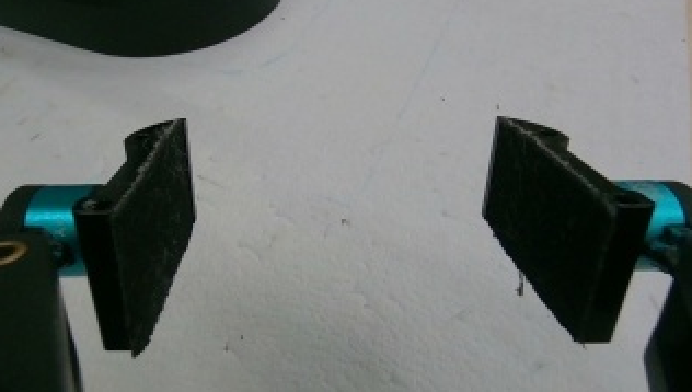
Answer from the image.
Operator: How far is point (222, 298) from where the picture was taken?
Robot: Approx. 161 millimeters
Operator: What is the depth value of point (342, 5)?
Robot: Approx. 283 millimeters
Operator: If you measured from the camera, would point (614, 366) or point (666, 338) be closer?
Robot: Point (666, 338)
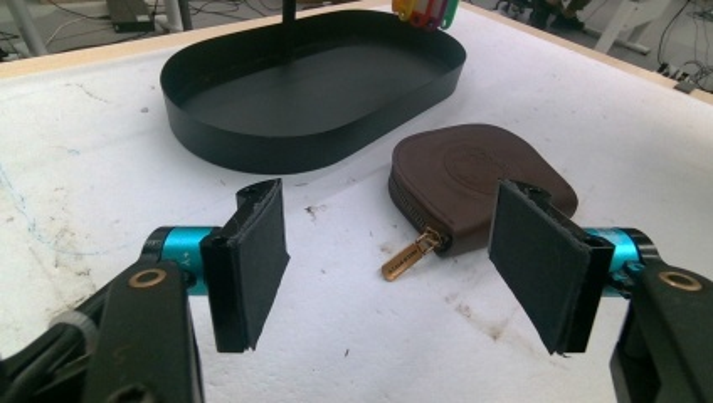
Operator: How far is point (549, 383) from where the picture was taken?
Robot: Approx. 164 millimeters
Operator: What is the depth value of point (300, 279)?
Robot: Approx. 185 millimeters
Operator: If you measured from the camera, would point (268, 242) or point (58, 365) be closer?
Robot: Point (58, 365)
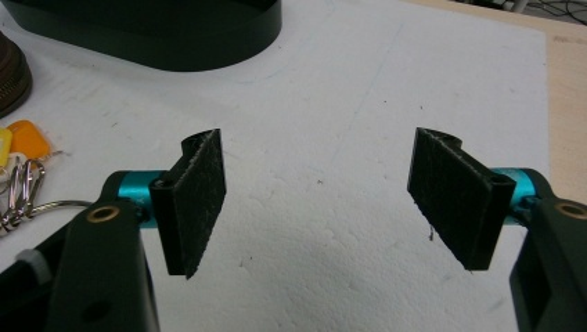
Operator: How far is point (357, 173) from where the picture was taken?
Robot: Approx. 179 millimeters
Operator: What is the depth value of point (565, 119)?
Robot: Approx. 206 millimeters
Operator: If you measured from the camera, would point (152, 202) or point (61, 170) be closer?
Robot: Point (152, 202)
